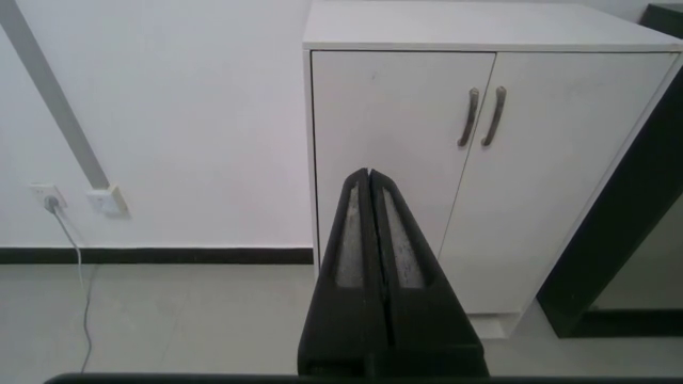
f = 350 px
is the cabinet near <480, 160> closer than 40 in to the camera yes
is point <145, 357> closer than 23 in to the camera no
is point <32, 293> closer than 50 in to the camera yes
